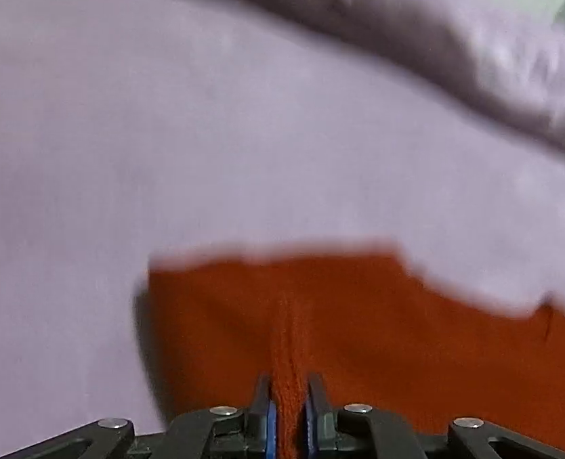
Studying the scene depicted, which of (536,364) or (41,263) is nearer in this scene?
(41,263)

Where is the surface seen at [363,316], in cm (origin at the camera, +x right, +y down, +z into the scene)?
(4.5, 4.8, 27.7)

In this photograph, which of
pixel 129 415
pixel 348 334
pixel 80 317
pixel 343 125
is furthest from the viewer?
pixel 343 125

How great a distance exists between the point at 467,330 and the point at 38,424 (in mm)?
258

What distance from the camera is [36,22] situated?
0.44 metres

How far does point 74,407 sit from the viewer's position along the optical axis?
190 mm

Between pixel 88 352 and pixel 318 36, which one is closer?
pixel 88 352

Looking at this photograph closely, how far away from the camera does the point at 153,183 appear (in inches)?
12.58

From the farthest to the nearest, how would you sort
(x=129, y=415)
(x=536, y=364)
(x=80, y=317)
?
1. (x=536, y=364)
2. (x=80, y=317)
3. (x=129, y=415)

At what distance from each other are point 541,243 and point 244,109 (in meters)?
0.33

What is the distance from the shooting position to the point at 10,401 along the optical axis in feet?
0.59

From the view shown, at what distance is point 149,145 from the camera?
1.145 ft

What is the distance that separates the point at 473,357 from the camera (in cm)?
27.0

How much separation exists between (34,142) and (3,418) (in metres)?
0.19

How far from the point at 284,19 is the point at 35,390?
655 millimetres

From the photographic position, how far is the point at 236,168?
0.37 meters

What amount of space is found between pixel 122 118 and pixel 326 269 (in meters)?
0.19

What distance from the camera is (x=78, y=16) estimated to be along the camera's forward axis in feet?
1.56

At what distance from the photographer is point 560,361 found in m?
0.33

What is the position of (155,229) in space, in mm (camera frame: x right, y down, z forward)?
(-73, 0, 288)

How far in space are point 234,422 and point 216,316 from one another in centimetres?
13.0

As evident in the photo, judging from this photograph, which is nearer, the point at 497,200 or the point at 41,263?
the point at 41,263

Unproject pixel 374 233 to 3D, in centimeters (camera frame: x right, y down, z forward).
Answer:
(6.8, 0.3, 37.1)
